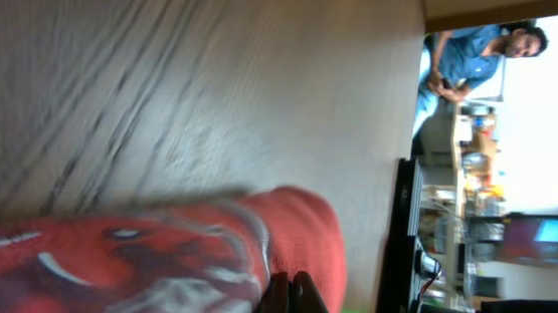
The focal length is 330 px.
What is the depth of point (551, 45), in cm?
216.3
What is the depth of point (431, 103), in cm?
203.5
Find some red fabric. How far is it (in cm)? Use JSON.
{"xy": [91, 282], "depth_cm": 5.9}
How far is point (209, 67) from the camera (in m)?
0.117
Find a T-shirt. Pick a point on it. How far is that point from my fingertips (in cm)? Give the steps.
Where the fingertips would meet: at (291, 288), depth: about 9.5 cm
T-shirt: at (462, 65), depth: about 201.5 cm
Ahead = object depth - fingertip depth = 201.5 - 9.5 = 192.0 cm
Right of the fingertips: about 104.5 cm
Down from the fingertips: about -70.6 cm
Straight-line distance = sqrt(ahead^2 + right^2 + down^2) = sqrt(192.0^2 + 104.5^2 + (-70.6)^2) = 229.7 cm
